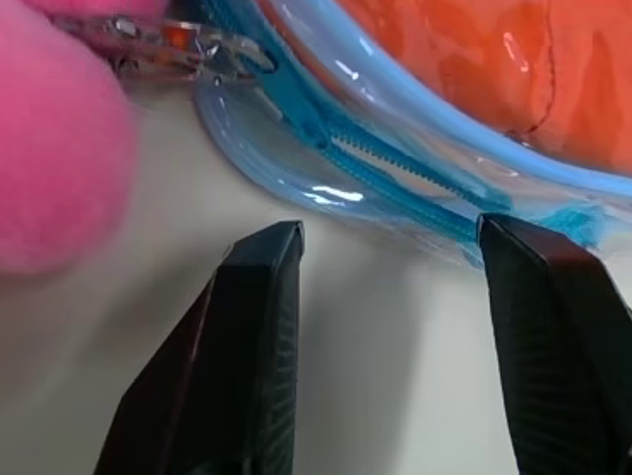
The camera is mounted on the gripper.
Depth reading at the spot at <36, 48>, in cm?

around 7.3 centimetres

Which of these two is further from the camera: the spot at <170, 81>, the spot at <91, 83>?

the spot at <170, 81>

Give me the depth of the spot at <465, 64>. In cm, please.

around 10.2 centimetres

